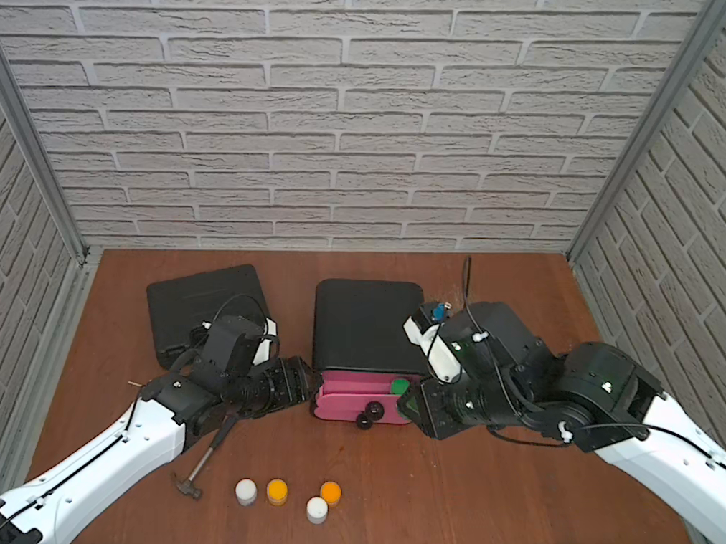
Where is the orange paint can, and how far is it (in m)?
(330, 491), 0.853 m
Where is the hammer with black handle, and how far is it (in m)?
(189, 487), 0.872 m
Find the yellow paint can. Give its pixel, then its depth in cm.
(277, 492), 84.9 cm
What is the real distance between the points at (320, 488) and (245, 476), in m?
0.128
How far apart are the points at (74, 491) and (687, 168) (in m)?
1.065
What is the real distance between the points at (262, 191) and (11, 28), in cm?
53.1
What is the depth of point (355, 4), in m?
0.843
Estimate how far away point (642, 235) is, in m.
1.029
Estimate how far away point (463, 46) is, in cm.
89.8
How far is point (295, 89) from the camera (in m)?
0.960
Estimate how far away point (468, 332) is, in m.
0.475
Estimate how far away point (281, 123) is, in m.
1.015
